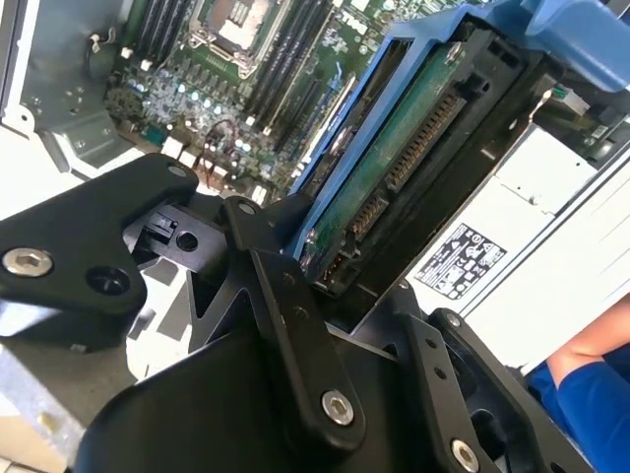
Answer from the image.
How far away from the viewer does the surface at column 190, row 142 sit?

431 millimetres.

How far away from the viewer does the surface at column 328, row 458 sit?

60 millimetres.

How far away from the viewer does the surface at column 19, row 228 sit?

69 millimetres.

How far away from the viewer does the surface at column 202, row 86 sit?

407 millimetres.

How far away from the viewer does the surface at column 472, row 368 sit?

108 millimetres.

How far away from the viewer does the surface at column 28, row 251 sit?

66 millimetres.

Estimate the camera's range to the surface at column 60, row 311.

62 millimetres.

